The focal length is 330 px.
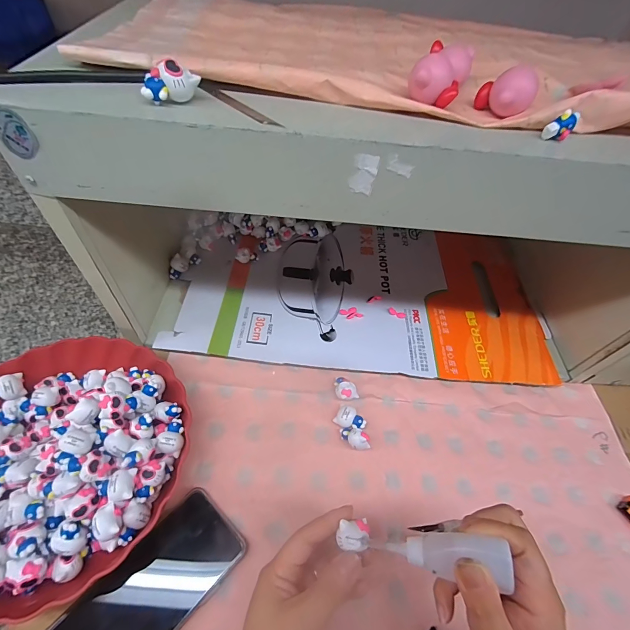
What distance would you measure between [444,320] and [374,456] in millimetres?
222

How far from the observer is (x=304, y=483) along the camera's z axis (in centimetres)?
34.0

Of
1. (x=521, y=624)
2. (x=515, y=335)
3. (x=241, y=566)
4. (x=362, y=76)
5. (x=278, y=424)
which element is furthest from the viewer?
(x=515, y=335)

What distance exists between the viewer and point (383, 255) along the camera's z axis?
547 millimetres

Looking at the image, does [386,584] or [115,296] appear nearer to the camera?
[386,584]

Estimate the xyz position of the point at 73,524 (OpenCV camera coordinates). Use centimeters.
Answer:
(-19.9, 17.3, 25.8)

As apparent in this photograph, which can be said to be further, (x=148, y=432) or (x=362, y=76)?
(x=148, y=432)

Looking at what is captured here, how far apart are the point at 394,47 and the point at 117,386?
16.26 inches

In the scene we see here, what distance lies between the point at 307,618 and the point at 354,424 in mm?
183

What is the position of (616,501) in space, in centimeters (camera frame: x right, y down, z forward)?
(32.4, 20.1, 35.6)

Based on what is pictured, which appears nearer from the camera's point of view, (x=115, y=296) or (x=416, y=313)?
(x=115, y=296)

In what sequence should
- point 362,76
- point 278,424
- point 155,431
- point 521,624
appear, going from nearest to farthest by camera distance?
point 521,624
point 362,76
point 155,431
point 278,424

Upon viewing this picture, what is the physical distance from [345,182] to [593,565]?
42.8cm

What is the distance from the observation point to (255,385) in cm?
40.0

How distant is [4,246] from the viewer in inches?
19.31

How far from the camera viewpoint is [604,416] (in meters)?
0.421

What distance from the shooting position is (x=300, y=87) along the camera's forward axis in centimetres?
23.0

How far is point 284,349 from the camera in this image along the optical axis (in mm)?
418

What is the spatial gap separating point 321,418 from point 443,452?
0.474 ft

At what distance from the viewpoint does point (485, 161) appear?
0.222m

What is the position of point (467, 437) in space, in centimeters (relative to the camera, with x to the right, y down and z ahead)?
(18.0, 14.5, 38.8)

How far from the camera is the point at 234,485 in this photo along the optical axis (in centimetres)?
33.2

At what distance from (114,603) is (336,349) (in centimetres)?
32.2
